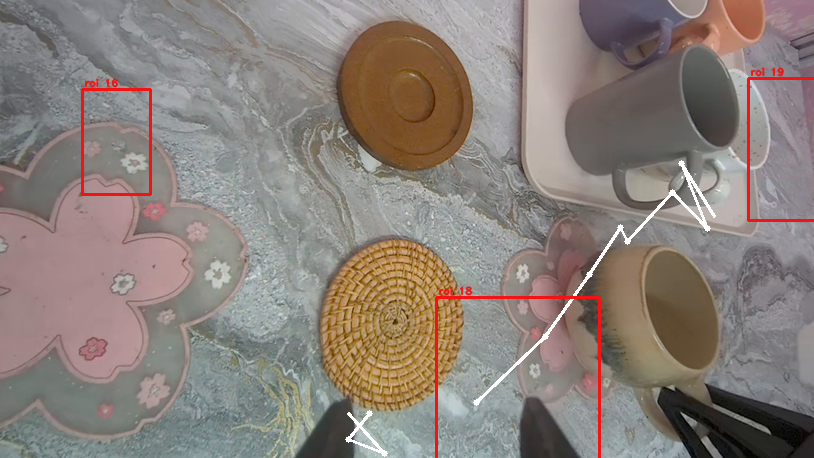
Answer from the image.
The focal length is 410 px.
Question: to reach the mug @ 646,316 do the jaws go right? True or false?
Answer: True

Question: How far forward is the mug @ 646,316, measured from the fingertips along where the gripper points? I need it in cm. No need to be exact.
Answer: 15 cm

